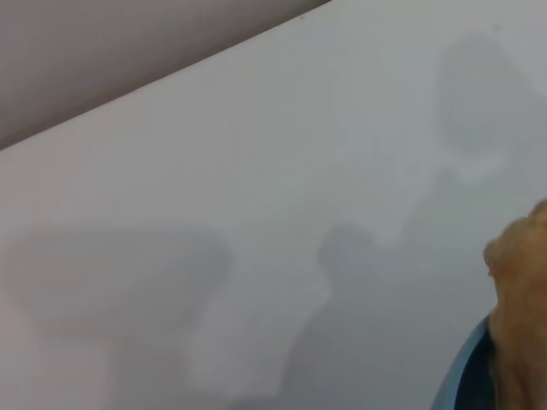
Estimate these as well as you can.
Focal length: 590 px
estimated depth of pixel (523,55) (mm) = 409
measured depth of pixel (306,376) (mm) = 282
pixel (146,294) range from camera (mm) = 290
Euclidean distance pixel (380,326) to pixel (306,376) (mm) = 47
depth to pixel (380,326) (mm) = 299
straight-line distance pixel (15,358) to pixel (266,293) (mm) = 119
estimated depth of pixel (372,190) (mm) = 338
